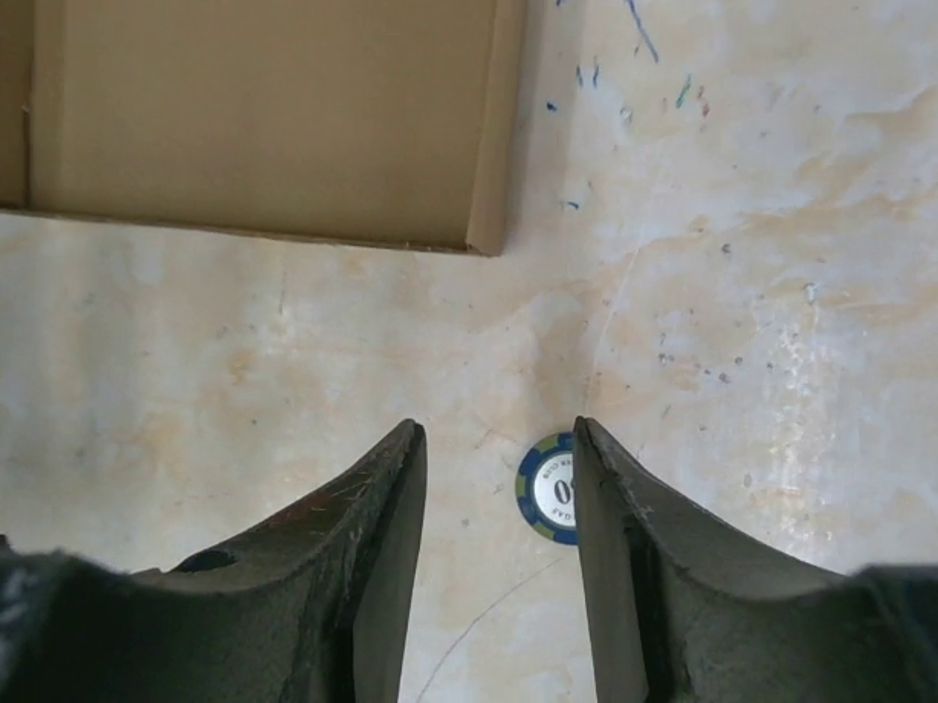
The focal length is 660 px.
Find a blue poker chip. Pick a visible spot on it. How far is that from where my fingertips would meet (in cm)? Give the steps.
Where the fingertips would meet: at (499, 431), depth ≈ 14.9 cm
Blue poker chip: at (546, 474), depth ≈ 23.4 cm
Forward = object depth - fingertip depth = 23.4 - 14.9 = 8.5 cm
Right of the fingertips ≈ 1.4 cm
Down from the fingertips ≈ 2.7 cm
Straight-line distance = sqrt(forward^2 + right^2 + down^2) = sqrt(8.5^2 + 1.4^2 + 2.7^2) = 9.0 cm
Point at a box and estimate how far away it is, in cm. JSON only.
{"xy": [275, 103], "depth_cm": 24.2}
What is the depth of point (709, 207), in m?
0.219
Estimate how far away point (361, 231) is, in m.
0.239
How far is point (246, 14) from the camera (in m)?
0.242
